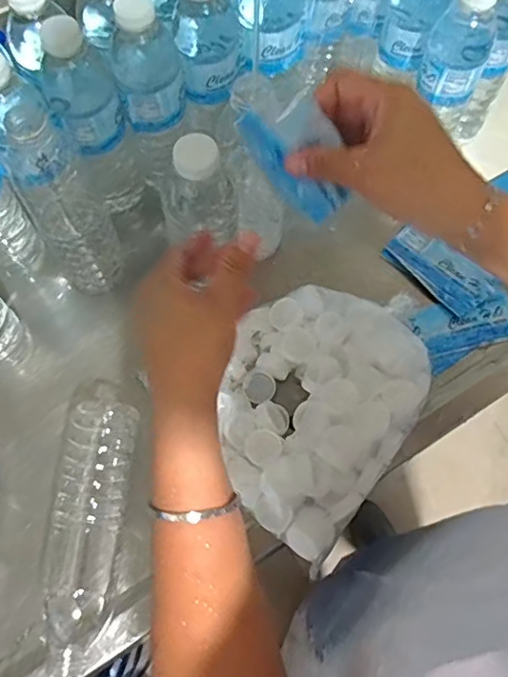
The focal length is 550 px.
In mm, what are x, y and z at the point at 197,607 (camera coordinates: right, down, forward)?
(-31, 146, 297)

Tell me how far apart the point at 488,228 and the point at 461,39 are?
331 mm

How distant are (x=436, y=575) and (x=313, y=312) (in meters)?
0.259

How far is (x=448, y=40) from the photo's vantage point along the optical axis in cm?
55.0

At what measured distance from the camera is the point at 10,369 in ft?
1.794

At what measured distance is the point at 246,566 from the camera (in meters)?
0.317

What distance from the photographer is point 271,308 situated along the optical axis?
1.711ft

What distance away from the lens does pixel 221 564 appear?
30.3 centimetres

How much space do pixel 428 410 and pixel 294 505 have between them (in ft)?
0.553

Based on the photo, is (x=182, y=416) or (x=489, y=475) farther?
(x=489, y=475)

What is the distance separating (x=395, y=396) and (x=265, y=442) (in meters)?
0.116

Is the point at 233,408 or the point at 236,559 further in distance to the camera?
the point at 233,408

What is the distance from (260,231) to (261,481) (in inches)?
9.42

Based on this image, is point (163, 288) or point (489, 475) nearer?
point (163, 288)

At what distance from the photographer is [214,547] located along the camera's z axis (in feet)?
1.001

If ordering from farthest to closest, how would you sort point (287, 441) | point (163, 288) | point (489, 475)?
point (489, 475) → point (287, 441) → point (163, 288)

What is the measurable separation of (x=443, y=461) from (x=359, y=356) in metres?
0.979

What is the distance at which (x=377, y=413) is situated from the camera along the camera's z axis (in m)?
0.471

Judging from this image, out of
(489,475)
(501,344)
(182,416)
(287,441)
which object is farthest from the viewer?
(489,475)

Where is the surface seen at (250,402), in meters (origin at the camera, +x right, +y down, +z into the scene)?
(-0.004, 0.059, 0.507)

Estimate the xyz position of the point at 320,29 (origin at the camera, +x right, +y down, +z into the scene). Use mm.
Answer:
(64, -297, 539)

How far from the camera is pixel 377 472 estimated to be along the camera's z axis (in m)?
0.464

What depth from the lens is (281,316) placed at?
0.517 meters
